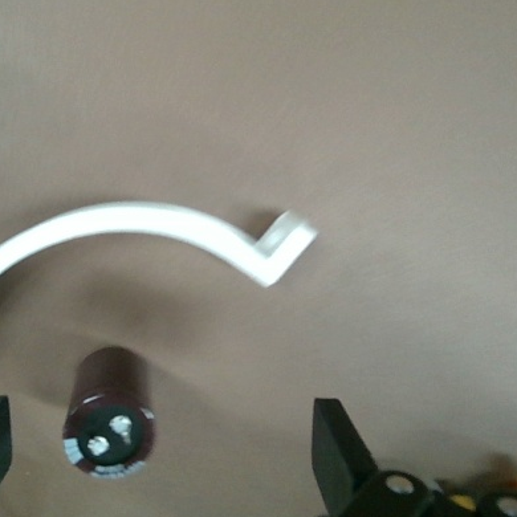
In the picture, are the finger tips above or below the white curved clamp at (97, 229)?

Below

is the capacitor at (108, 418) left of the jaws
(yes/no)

Yes

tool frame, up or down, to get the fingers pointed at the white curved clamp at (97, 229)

Up

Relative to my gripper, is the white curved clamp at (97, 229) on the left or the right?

Left

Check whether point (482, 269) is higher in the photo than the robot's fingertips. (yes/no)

Yes

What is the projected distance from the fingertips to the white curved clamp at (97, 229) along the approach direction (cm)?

Approx. 1.8 cm

